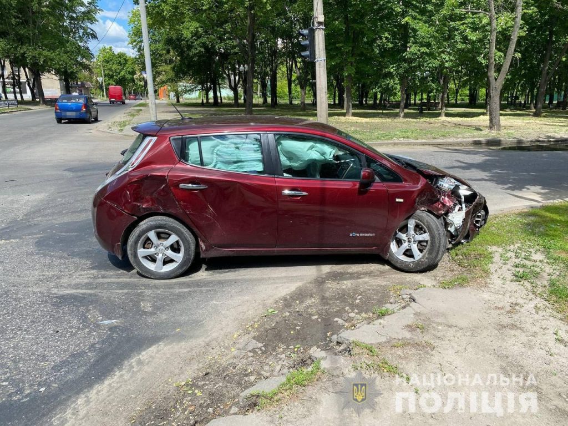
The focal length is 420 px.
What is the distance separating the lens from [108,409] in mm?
2701

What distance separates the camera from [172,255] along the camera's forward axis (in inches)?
176

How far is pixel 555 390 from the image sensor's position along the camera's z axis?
2.70 meters

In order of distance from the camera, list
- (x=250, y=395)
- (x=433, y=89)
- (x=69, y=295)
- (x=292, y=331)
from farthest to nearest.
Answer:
(x=433, y=89) → (x=69, y=295) → (x=292, y=331) → (x=250, y=395)

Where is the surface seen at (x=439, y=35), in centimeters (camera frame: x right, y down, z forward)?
(986, -1127, 2684)

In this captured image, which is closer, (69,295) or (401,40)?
(69,295)

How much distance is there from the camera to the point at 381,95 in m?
57.1

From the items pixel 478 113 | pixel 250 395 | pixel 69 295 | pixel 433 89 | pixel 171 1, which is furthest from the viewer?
pixel 478 113

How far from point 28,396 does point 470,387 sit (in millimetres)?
2908

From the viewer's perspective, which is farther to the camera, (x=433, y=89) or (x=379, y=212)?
(x=433, y=89)

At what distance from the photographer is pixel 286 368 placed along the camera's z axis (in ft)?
9.78

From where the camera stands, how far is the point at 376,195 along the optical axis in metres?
4.48

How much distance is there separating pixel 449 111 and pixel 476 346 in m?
41.5

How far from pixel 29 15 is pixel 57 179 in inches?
1948

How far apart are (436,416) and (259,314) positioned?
1.75 m

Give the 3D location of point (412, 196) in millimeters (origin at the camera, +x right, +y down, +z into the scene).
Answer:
(1378, -182, 4531)

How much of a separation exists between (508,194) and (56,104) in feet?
81.7

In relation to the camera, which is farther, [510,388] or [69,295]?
[69,295]

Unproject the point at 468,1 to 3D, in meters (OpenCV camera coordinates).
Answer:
(11.84, -13.51, 27.02)

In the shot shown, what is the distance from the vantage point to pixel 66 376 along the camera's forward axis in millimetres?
3008

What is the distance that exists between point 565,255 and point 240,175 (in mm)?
3606

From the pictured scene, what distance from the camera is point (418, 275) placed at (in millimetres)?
4598

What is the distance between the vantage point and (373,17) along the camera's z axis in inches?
1032
